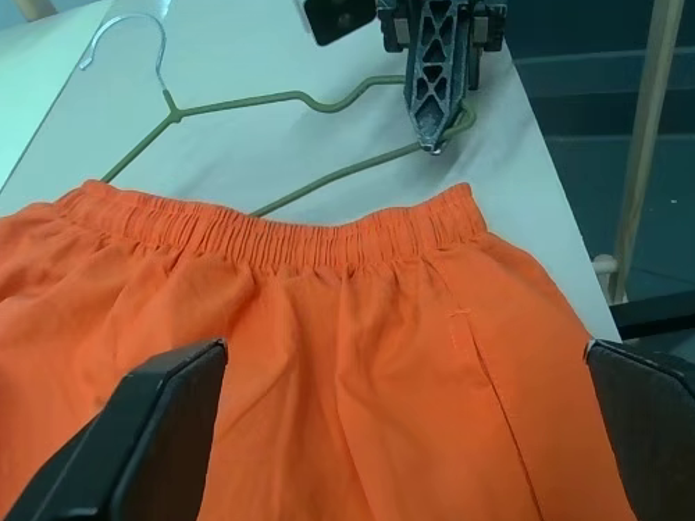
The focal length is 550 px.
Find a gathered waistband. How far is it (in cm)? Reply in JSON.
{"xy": [446, 221], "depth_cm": 24.8}
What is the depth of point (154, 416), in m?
0.072
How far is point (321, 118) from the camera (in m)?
0.362
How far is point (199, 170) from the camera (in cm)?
36.3
